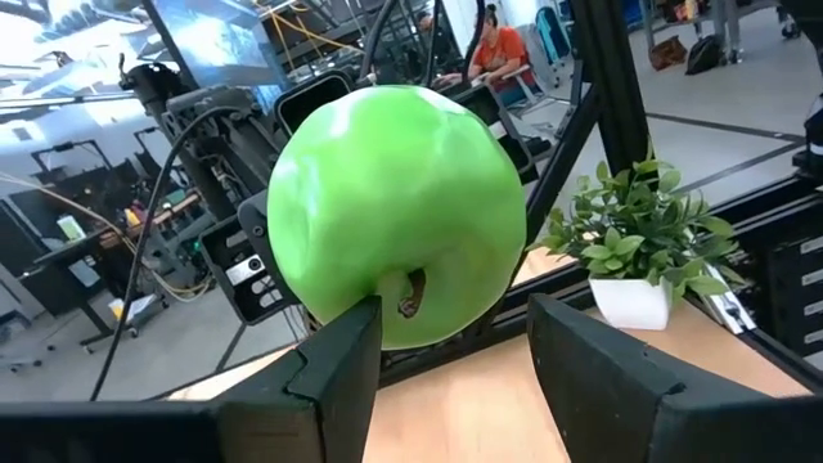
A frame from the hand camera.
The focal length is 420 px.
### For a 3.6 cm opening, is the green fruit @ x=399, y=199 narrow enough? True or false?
False

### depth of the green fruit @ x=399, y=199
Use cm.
9.6

